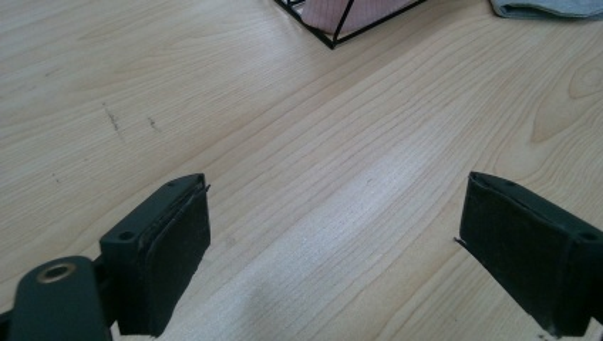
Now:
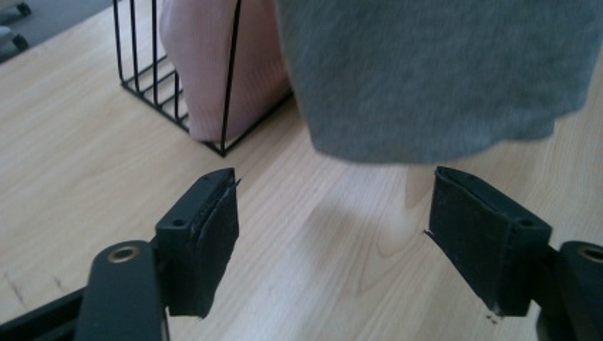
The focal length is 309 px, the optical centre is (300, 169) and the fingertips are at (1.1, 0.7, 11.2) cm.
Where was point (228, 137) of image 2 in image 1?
[344, 30]
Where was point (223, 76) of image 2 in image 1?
out of view
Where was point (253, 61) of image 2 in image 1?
out of view
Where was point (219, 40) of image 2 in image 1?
out of view
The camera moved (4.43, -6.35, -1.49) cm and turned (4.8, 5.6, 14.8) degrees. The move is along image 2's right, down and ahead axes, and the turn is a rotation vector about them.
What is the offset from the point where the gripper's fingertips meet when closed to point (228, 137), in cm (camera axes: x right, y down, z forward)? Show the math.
Match in image 1: (344, 30)
Lens distortion: small
Without the rotation = (344, 30) rotated by (-4.8, -5.6, -14.8) degrees = (281, 58)
Parallax in y = 58 − 137 = -79 px
Pixels from centre = 58 − 169 = -111 px
Depth = (focal length × move down − pixels from centre × move ahead) ÷ parallax = (309 × (-6.35) − (-111) × (-1.49)) ÷ (-79) = (-1962.15 − 165.39) ÷ (-79) = -2127.54 ÷ (-79) = 26.9 cm
Right of the camera = (x − centre x) × depth ÷ focal length = (228 − 300) × 26.9 ÷ 309 = -6.3 cm
Down from the camera = (y − centre y) × depth ÷ focal length = (137 − 169) × 26.9 ÷ 309 = -2.8 cm
Offset = (right, down, depth) − fingertips = (-6.3, -2.8, 26.9) − (1.1, 0.7, 11.2) = (-7.4, -3.5, 15.7) cm
Between the fingers? no
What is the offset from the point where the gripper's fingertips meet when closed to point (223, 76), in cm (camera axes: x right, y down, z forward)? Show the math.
Match in image 1: out of view, so can't triangulate
Estimated depth ≈ 21.9 cm
Right of the camera = (x − centre x) × depth ÷ focal length = (223 − 300) × 21.9 ÷ 309 = -5.5 cm
Down from the camera = (y − centre y) × depth ÷ focal length = (76 − 169) × 21.9 ÷ 309 = -6.6 cm
Offset = (right, down, depth) − fingertips = (-5.5, -6.6, 21.9) − (1.1, 0.7, 11.2) = (-6.6, -7.3, 10.7) cm
Between the fingers? no
